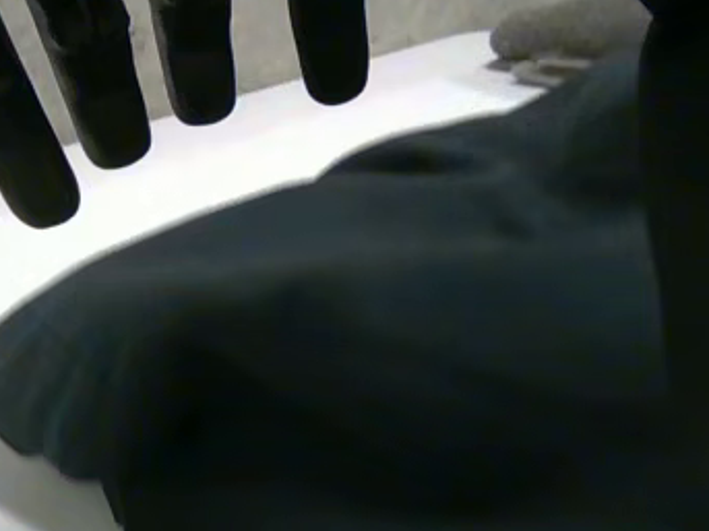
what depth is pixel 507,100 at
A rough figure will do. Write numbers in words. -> sixty-four centimetres
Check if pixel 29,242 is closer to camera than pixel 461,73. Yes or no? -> yes
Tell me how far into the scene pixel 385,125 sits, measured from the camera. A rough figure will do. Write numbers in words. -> sixty-two centimetres
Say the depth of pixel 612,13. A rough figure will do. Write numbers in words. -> sixty-two centimetres
